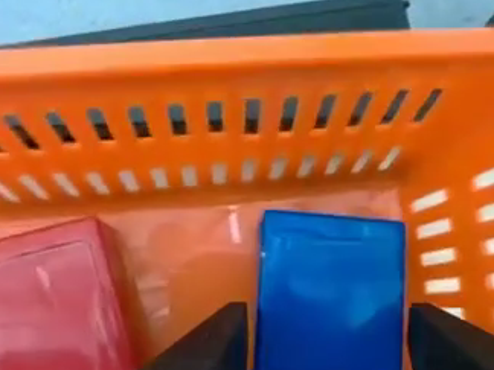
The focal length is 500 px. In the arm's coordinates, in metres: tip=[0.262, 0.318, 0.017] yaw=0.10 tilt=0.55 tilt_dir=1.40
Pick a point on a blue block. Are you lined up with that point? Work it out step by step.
Blue block: pixel (327, 341)
Going straight down, the gripper lands at: (327, 319)
Gap right in the picture ≈ -0.002 m
Gap up in the picture ≈ -0.005 m
Picture right, in the arm's axes = (cos(yaw), sin(yaw)) = (cos(0.10), sin(0.10)) = (0.995, 0.100)
Picture up, in the arm's axes = (-sin(yaw), cos(yaw)) = (-0.100, 0.995)
Move = gap right × picture right + gap up × picture up = -0.002 × (0.995, 0.100) + (-0.005) × (-0.100, 0.995) = (-0.001, -0.005) m
New position = tip + move = (0.262, 0.318) + (-0.001, -0.005) = (0.261, 0.313) m
Length of the move = √((-0.001)² + (-0.005)²) = 0.005 m
Lined up (within 0.02 m)? 0.005 < 0.02, so yes
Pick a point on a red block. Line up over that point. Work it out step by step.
Red block: pixel (34, 320)
Going straight down, the gripper lands at: (327, 319)
Gap right in the picture ≈ -0.065 m
Gap up in the picture ≈ 0.000 m
Picture right, in the arm's axes = (cos(yaw), sin(yaw)) = (cos(0.10), sin(0.10)) = (0.995, 0.100)
Picture up, in the arm's axes = (-sin(yaw), cos(yaw)) = (-0.100, 0.995)
Move = gap right × picture right + gap up × picture up = -0.065 × (0.995, 0.100) + 0.000 × (-0.100, 0.995) = (-0.065, -0.007) m
New position = tip + move = (0.262, 0.318) + (-0.065, -0.007) = (0.197, 0.311) m
Length of the move = √((-0.065)² + (-0.007)²) = 0.065 m
Lined up before moving (within 0.02 m)? 0.065 ≥ 0.02, so no
